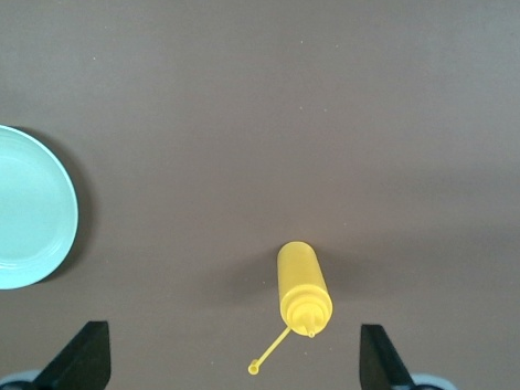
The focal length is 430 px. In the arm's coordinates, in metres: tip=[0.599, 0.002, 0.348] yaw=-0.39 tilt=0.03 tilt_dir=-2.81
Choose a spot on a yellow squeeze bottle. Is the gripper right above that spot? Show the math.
Yellow squeeze bottle: pixel (304, 297)
Where the gripper would land: (261, 187)
Offset right in the image ≈ 0.040 m
Offset up in the image ≈ -0.080 m
Image right, in the arm's axes = (cos(yaw), sin(yaw)) = (cos(-0.39), sin(-0.39)) = (0.925, -0.380)
Image up, in the arm's axes = (-sin(yaw), cos(yaw)) = (0.380, 0.925)
Move = offset right × image right + offset up × image up = 0.040 × (0.925, -0.380) + (-0.080) × (0.380, 0.925) = (0.007, -0.089) m
New position = tip + move = (0.599, 0.002) + (0.007, -0.089) = (0.606, -0.087) m
Length of the move = √(0.007² + (-0.089)²) = 0.089 m
Lined up (within 0.02 m)? 0.089 ≥ 0.02, so no
